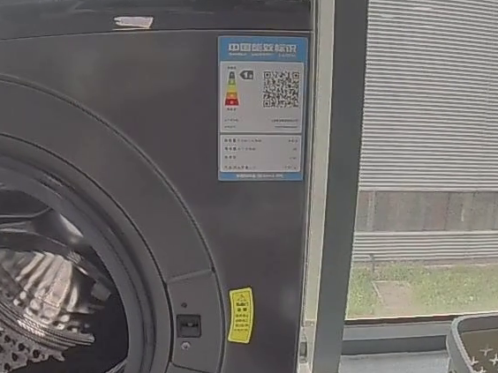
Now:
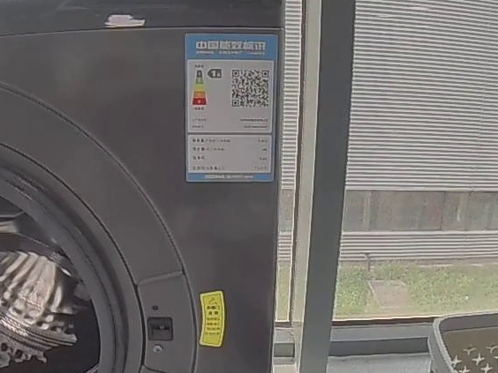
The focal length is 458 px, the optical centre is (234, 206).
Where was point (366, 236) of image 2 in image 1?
[371, 237]
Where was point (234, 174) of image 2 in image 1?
[265, 173]
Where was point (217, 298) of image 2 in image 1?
[246, 295]
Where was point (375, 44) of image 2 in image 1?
[379, 44]
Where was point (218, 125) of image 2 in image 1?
[250, 125]
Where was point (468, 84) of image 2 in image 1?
[475, 84]
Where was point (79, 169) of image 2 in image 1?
[111, 169]
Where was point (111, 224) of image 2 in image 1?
[141, 223]
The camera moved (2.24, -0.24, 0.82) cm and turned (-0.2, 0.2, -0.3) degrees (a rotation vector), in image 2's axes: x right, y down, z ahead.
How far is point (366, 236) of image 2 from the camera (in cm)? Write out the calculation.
Match in image 1: (371, 237)
Lens distortion: small
Corrected for the turn = (371, 237) rotated by (0.2, -0.2, 0.3) degrees = (369, 236)
Parallax in x = 369 - 366 = 3 px, too small to triangulate
Depth by eye ≈ 108.5 cm
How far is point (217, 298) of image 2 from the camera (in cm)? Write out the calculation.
Match in image 1: (246, 295)
Lens distortion: small
Corrected for the turn = (246, 295) rotated by (0.2, -0.2, 0.3) degrees = (244, 293)
Parallax in x = 244 - 217 = 27 px
Pixels from centre = 244 - 234 = 10 px
Depth = (focal length * move right - pixels from centre * move ahead) / parallax = (458 * 2.24 - 10 * 0.82) / 27 = (1025.92 - 8.2) / 27 = 1017.72 / 27 = 37.7 cm
